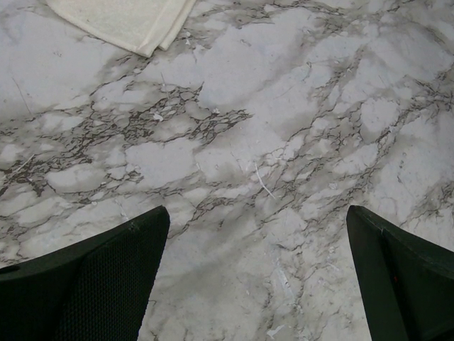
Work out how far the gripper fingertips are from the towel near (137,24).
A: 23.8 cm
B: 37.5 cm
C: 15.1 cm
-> A: 23.8 cm
